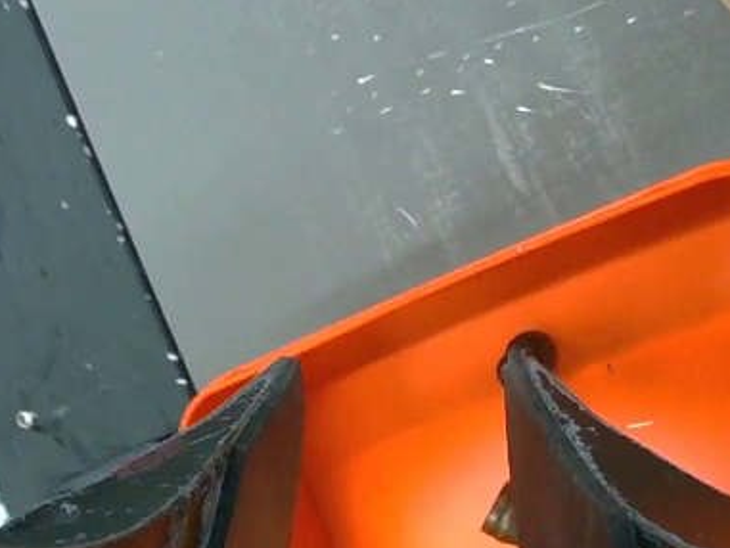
Question: Looking at this photo, would you say the spot at (163, 479) is nearer to the camera than the spot at (547, 161)? Answer yes or no.
Answer: yes

Question: Looking at this photo, would you say the spot at (476, 483) is nearer to the camera than the spot at (717, 31)? Answer yes or no.
Answer: no

Question: Looking at this photo, would you say the spot at (499, 240) is nearer to the camera than the spot at (211, 322)? Answer yes or no.
Answer: yes

Question: Checking: how far is the spot at (240, 133) from my camera right now, in cm? Round it.
Answer: 28

